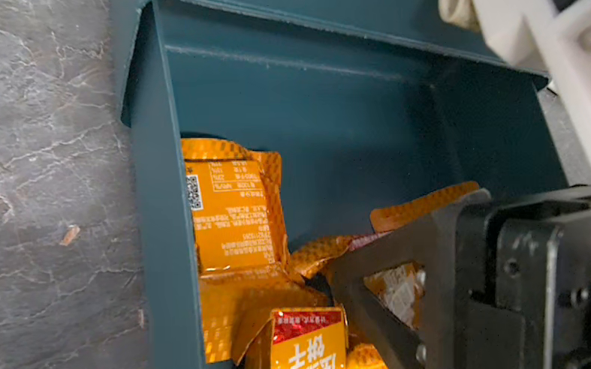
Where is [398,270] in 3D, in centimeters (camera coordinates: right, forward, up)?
(3.8, 18.2, -3.0)

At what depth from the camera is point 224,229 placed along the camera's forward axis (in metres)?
0.193

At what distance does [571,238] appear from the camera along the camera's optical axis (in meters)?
0.121

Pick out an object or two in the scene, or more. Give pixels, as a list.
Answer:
- bottom drawer (182, 337)

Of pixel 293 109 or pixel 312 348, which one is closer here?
pixel 312 348

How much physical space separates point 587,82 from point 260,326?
0.401 feet

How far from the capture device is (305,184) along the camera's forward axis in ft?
0.790

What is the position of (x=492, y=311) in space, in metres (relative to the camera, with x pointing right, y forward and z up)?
(0.052, 0.130, -0.032)

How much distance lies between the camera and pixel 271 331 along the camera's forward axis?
17.3cm

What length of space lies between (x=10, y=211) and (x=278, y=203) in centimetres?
10.1

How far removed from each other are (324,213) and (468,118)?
106 millimetres

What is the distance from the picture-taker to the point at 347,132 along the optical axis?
0.267 m

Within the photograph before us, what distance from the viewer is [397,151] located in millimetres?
277

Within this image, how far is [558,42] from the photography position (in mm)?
136

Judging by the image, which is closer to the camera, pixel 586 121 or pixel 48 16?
pixel 586 121

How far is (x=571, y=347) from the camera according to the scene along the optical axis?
0.407 ft

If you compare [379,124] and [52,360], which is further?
[379,124]

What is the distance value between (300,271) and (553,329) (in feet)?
0.335
